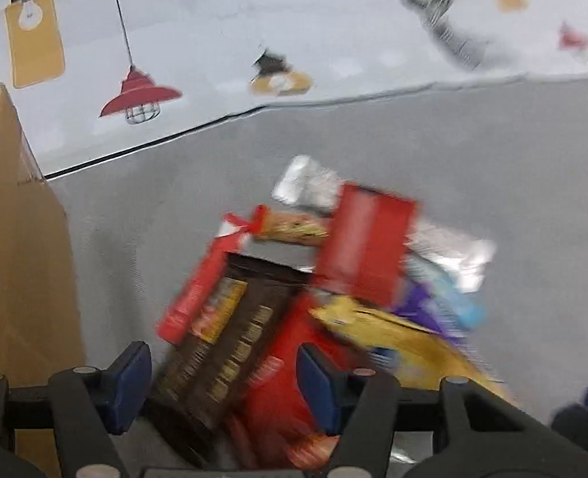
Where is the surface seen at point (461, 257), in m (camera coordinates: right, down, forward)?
(0.115, 0.012, 0.277)

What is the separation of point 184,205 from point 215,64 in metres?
0.179

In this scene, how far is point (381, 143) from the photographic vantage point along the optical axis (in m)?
0.347

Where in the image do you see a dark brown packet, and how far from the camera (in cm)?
(226, 348), 21.3 cm

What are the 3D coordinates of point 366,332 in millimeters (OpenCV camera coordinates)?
(38, 48, 215)

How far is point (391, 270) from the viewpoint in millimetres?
255

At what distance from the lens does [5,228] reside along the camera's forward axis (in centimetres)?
15.6

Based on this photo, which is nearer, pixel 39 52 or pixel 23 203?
pixel 23 203

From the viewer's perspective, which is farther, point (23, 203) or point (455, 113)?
point (455, 113)

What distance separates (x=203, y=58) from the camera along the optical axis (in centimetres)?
39.4

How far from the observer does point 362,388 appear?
0.100 meters

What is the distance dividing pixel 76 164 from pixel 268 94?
0.181 metres

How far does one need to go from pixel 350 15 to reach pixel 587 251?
0.338 metres

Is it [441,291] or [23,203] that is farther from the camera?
[441,291]

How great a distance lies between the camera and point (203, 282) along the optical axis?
0.834ft

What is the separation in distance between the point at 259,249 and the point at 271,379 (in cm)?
9.8

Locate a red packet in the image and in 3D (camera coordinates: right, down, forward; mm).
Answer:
[282,382], at (-5, 72, 208)

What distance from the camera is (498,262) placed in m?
0.281

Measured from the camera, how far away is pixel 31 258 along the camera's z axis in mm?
185
